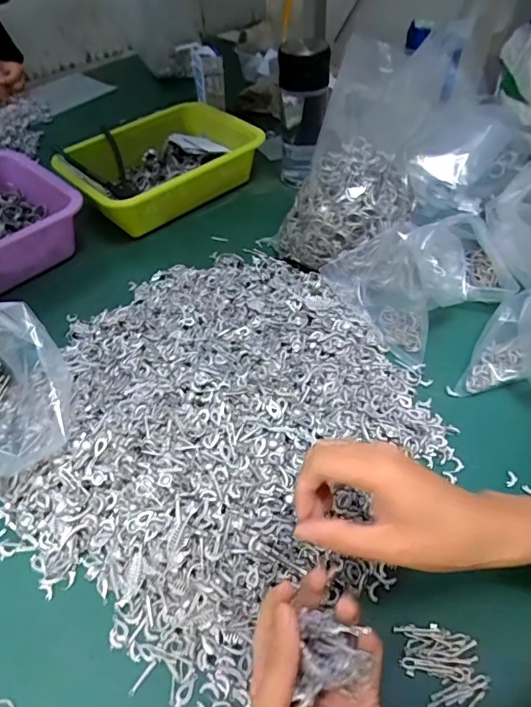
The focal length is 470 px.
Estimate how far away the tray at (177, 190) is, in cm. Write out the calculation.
Endpoints: (90, 200), (247, 122)
Actual size ≈ 26.9 cm
Size in pixels = sqrt((247 - 90)^2 + (200 - 122)^2) = 175 px
Distance = focal length * actual size / size in pixels = 470 * 26.9 / 175 = 72.2 cm
